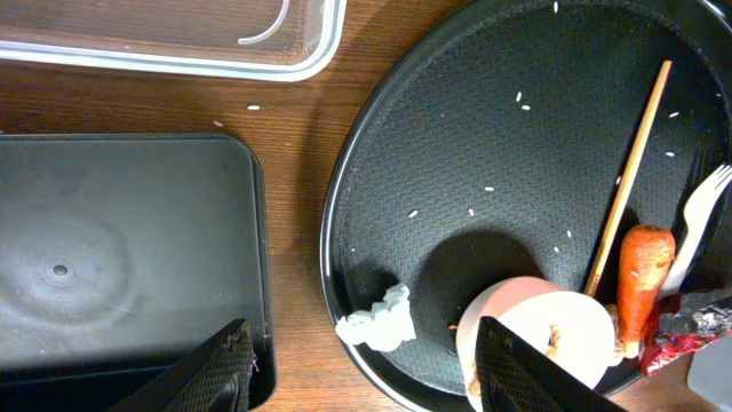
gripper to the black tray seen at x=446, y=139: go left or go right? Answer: Right
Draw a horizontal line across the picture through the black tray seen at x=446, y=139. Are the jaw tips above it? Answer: No
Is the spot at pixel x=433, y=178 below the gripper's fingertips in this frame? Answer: No
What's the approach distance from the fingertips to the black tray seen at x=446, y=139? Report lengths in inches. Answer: 6.9 in
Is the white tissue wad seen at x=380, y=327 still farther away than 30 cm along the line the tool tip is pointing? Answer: No
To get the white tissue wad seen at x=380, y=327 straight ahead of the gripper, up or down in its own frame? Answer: Down
